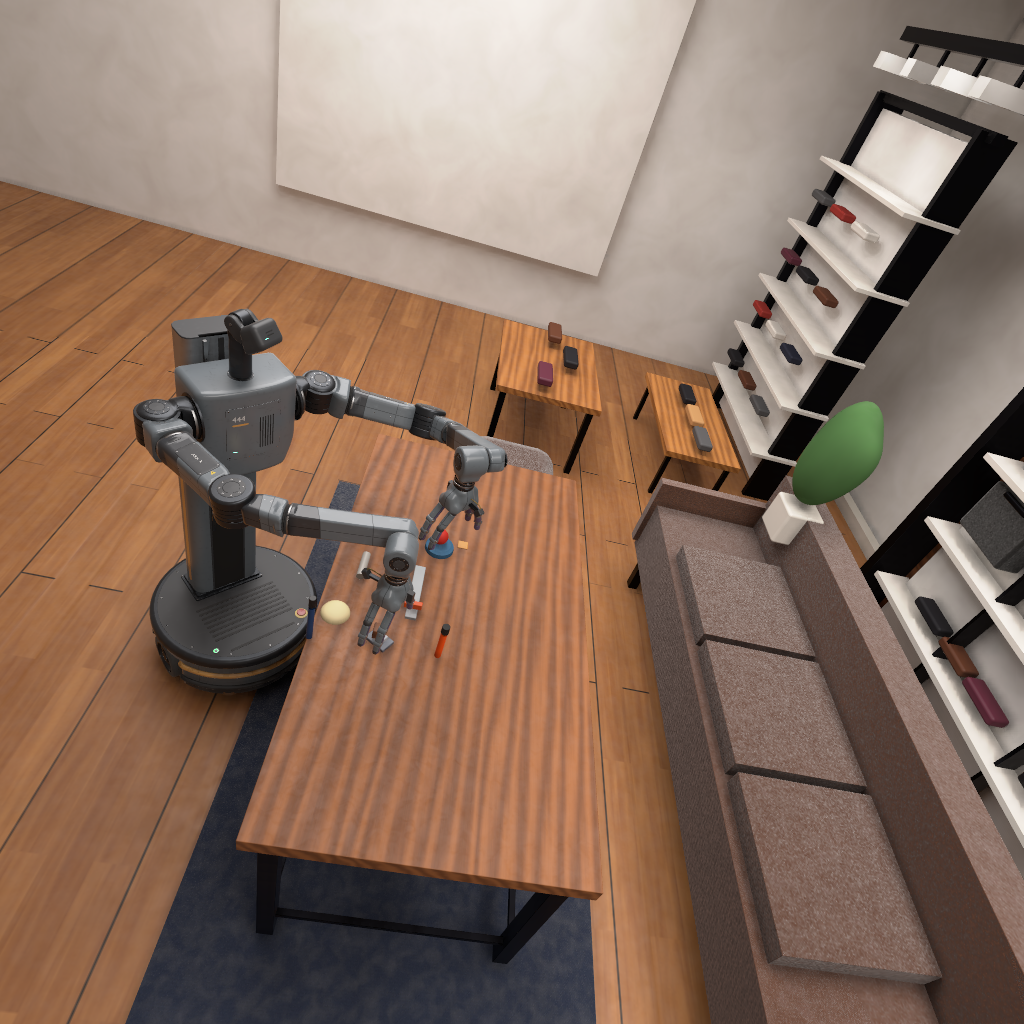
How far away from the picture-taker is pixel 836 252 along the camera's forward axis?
158.17 inches

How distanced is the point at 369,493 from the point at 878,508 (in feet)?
12.284

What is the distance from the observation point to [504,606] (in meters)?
2.096

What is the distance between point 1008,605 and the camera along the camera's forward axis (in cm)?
274.1

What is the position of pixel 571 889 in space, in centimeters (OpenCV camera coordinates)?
(14.0, 88.9, 150.3)

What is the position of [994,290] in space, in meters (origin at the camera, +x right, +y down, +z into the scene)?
(2.946, -1.352, 3.896)

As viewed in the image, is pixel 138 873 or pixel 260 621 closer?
pixel 138 873

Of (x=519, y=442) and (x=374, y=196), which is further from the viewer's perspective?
(x=374, y=196)

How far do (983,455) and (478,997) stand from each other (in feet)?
9.944

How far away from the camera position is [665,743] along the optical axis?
9.192ft

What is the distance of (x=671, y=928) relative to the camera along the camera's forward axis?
7.358ft

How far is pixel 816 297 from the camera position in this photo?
4.253 metres

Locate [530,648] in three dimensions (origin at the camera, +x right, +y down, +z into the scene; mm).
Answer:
(58, 427, 1996)

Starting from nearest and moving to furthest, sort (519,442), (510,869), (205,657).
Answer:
(510,869) → (205,657) → (519,442)

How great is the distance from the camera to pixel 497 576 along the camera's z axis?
7.179 ft

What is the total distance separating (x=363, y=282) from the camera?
5.402 meters

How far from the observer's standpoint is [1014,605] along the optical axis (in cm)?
274.4

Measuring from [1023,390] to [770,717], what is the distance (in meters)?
1.856

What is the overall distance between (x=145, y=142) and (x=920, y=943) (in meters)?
6.384

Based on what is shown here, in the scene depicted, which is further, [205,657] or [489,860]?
[205,657]

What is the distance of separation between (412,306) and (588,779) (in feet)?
14.628

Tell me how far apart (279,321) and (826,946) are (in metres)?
4.572

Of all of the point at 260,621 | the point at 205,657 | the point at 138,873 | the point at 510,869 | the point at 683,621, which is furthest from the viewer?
the point at 683,621
